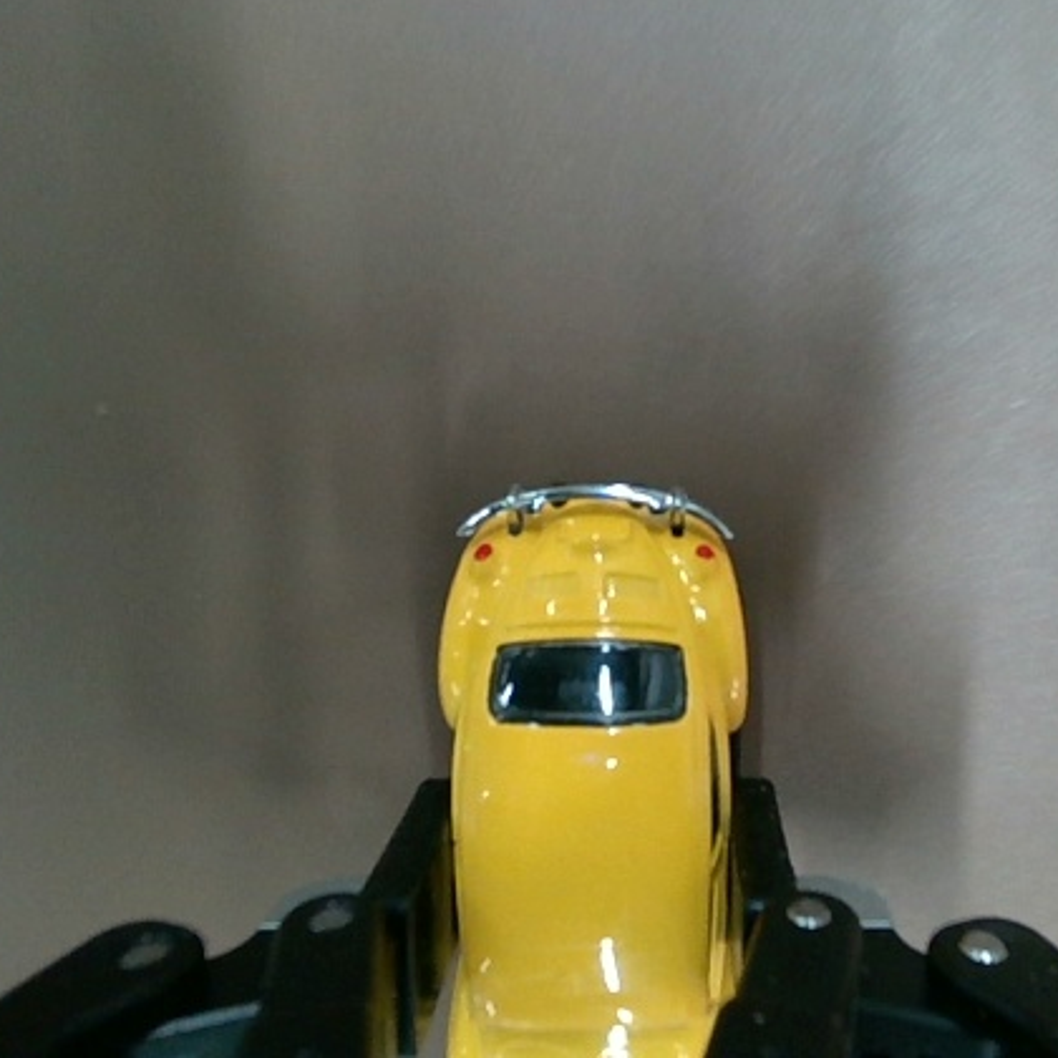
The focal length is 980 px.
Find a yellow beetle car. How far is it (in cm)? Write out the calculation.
Location: (593, 653)
Opposite edges: (454, 770), (731, 770)
Size in the image = 731 - 454 = 277 px
True size ~ 3.7 cm
Distance = focal length * true size / size in the image = 980 * 3.7 / 277 = 13.1 cm
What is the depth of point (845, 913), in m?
0.117
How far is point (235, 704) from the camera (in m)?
0.170
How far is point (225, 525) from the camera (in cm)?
16.4
